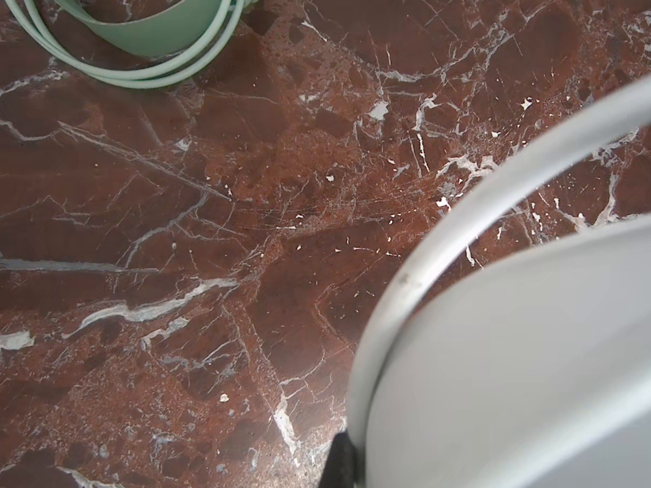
Q1. I wonder if the point at column 355, row 284 is further away from the camera than the point at column 622, row 47. (yes/no)
A1. No

Q2. I wonder if the point at column 361, row 6 is further away from the camera than the point at column 69, row 242. (yes/no)
A2. Yes

Q3. From the point at column 128, row 117, how far is the point at column 622, row 47?
A3. 0.51 m

Q4. Measure the straight-line distance from the point at column 69, row 242 to the point at column 334, row 198.
A4. 0.21 m

Q5. Along the viewing direction, how far away is the point at column 128, row 117?
A5. 0.32 m

